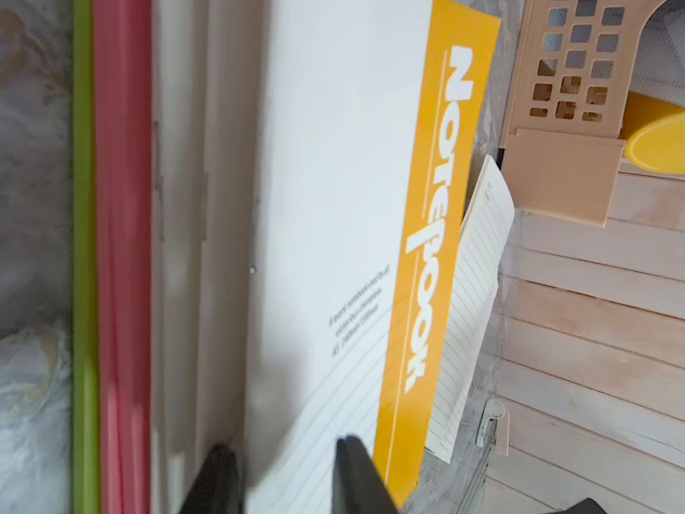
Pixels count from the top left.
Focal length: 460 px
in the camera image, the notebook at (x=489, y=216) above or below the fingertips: Above.
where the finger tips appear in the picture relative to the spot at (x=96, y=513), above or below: Above.
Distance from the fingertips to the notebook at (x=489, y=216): 31.5 cm.
